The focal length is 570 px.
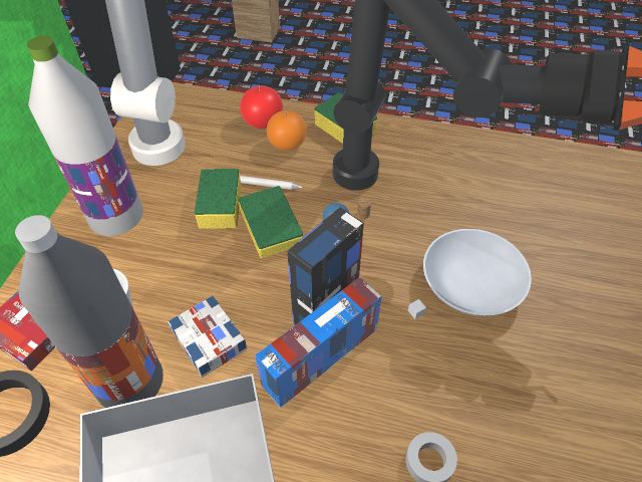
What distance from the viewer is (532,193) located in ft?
3.071

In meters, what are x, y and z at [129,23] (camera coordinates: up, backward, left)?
(0.312, -0.811, 0.275)

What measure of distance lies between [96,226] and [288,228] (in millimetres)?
297

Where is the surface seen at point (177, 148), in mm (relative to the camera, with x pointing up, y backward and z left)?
(160, -973, 249)

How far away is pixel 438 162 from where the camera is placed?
98.2cm

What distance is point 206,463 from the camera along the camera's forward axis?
0.666 meters

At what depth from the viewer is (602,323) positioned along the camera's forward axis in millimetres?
785

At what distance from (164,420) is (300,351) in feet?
0.630

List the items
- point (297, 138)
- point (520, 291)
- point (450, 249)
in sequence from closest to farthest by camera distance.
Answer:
point (520, 291) → point (450, 249) → point (297, 138)

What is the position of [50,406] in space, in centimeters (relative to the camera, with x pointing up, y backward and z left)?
(-20.9, -71.3, 34.3)

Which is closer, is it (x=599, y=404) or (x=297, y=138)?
(x=599, y=404)

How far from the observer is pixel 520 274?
2.662 feet

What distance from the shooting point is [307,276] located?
657mm

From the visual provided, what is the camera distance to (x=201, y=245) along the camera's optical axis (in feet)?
2.858

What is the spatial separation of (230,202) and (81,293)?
0.373m

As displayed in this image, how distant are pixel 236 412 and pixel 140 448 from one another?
0.392ft

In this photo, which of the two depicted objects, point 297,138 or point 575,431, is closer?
point 575,431

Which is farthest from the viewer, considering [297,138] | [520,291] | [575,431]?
[297,138]

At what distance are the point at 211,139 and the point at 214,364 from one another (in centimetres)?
45.4

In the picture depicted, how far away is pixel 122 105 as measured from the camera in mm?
896

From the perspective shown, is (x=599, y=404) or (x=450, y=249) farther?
(x=450, y=249)

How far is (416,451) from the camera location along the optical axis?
2.163 feet

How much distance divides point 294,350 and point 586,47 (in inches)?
98.19
